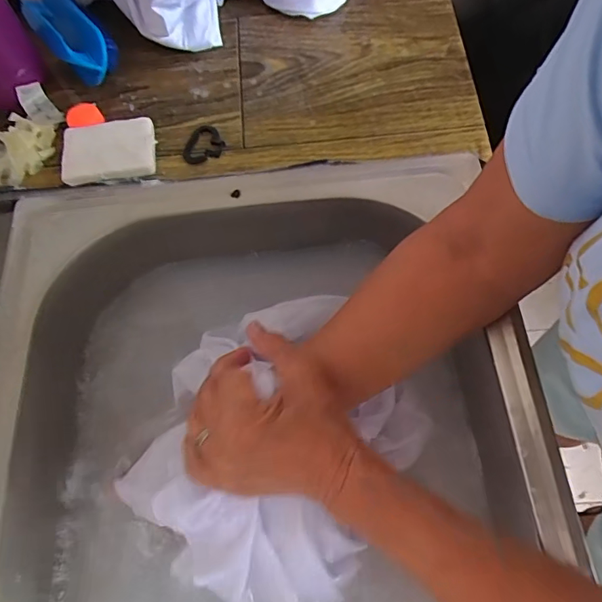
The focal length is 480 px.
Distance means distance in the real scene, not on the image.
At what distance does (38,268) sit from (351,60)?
348 millimetres

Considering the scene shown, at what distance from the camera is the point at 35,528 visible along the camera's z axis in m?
0.38

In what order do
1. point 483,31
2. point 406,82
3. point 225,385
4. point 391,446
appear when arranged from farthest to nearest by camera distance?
point 483,31, point 406,82, point 391,446, point 225,385

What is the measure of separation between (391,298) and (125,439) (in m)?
0.25

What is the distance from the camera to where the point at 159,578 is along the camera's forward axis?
1.184 ft

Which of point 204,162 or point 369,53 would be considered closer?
point 204,162

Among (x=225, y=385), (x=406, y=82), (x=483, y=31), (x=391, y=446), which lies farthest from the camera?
(x=483, y=31)

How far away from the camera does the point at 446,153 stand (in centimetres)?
42.3

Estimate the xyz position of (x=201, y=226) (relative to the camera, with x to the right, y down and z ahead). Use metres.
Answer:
(-0.090, -0.067, 0.438)

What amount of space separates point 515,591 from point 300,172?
33.1 centimetres

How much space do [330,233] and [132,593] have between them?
33.5 cm

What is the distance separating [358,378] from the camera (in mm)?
342

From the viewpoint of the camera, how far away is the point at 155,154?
43.1cm

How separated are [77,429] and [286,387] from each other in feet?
0.76

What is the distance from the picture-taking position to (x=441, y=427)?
0.40m

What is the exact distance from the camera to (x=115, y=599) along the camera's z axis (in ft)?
1.18

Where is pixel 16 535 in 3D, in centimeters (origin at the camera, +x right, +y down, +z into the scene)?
(-21.9, 18.0, 37.2)

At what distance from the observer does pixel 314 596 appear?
341mm

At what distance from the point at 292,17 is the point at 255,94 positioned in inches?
4.16

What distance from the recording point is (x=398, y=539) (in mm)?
275

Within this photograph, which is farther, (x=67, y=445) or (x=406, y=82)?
(x=406, y=82)

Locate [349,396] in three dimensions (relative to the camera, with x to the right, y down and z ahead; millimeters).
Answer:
(35, 68, 346)

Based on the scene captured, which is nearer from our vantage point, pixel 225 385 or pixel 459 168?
pixel 225 385
